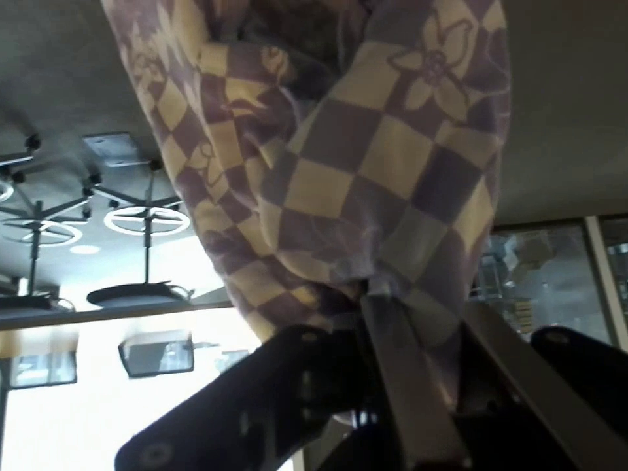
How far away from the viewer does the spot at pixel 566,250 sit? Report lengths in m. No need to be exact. 5.1 meters, roughly.
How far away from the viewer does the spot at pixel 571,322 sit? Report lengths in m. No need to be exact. 5.0 meters, roughly.
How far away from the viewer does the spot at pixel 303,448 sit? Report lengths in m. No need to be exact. 0.1 meters, roughly.
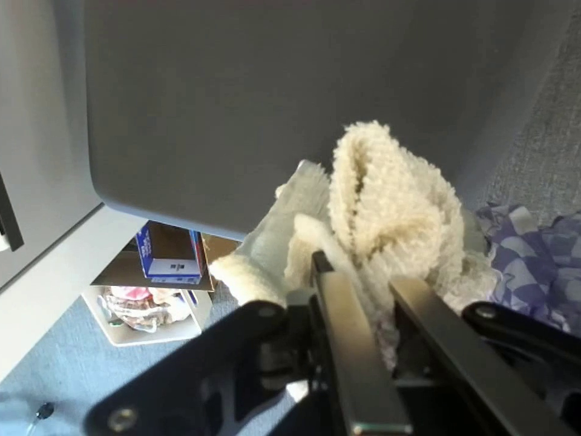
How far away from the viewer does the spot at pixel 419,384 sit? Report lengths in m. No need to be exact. 0.1 meters, roughly.
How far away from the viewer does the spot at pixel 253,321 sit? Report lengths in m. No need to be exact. 0.1 meters, roughly.
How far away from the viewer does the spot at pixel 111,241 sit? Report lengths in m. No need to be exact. 0.8 meters, roughly.
